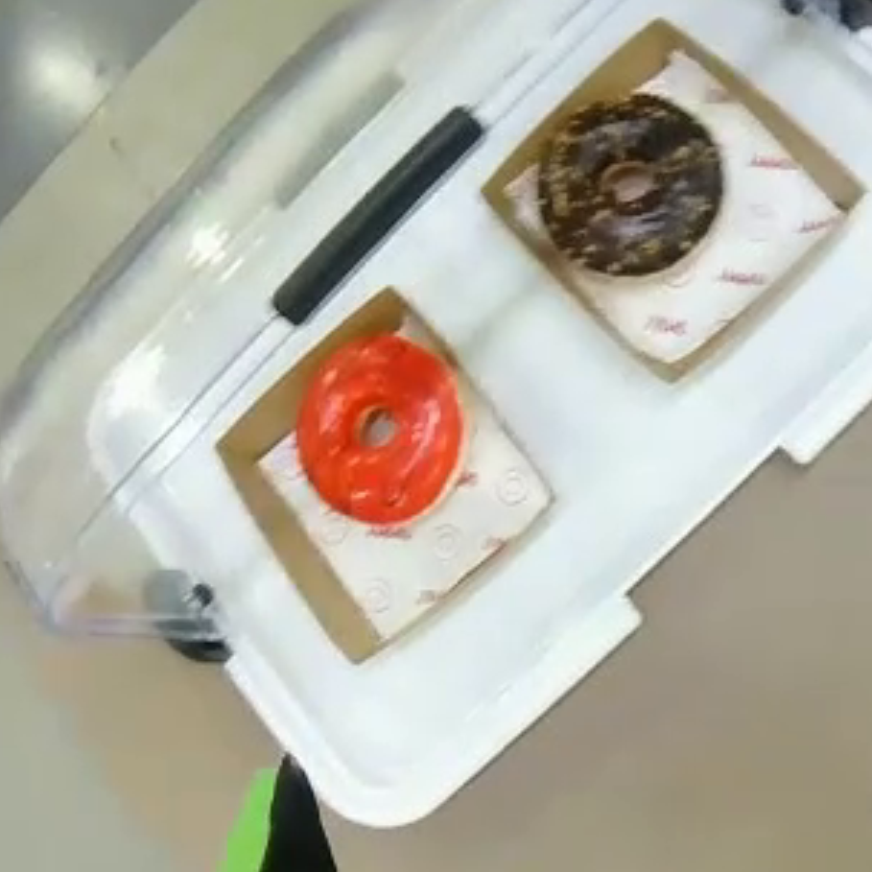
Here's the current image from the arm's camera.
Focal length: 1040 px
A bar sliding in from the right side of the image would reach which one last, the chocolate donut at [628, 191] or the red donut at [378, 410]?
the red donut
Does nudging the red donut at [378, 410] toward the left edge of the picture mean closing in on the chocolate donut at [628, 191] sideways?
no
